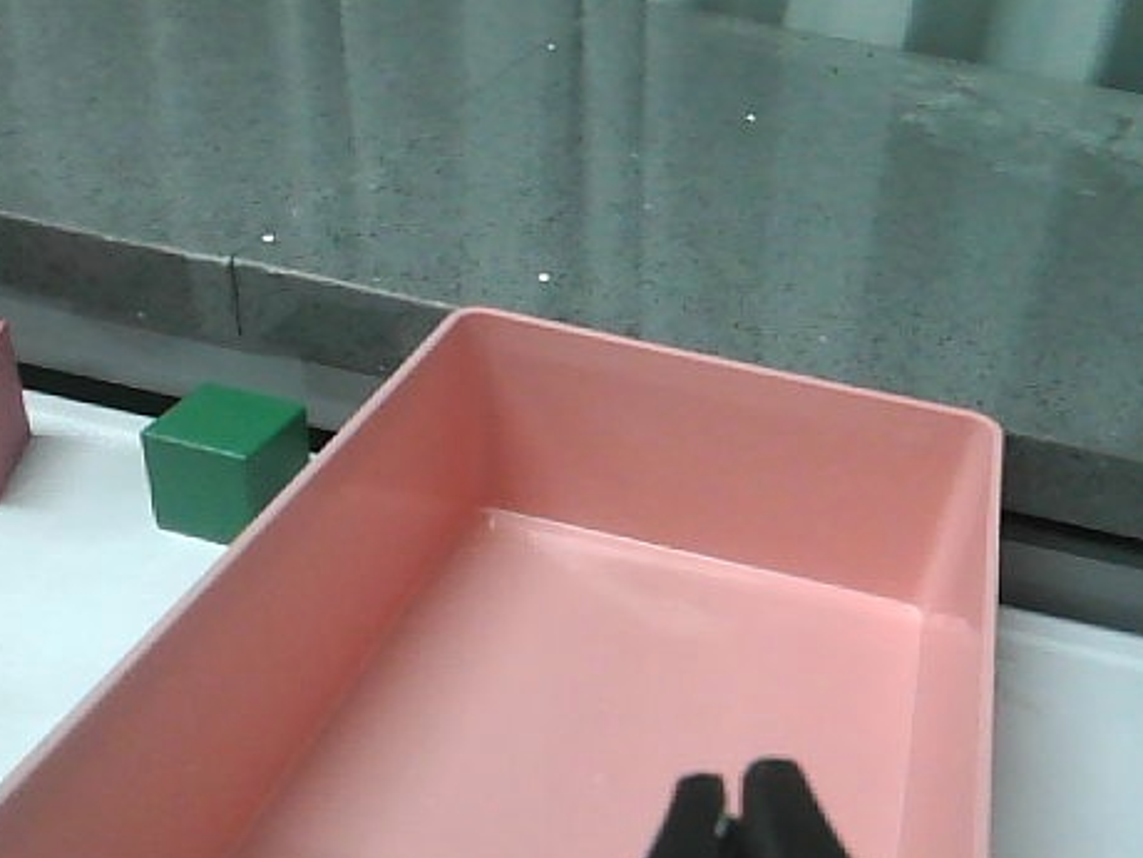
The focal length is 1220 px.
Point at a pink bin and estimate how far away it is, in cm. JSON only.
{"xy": [585, 568], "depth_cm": 55.5}
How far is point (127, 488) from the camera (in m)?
0.564
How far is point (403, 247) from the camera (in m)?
0.588
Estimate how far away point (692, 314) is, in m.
0.576
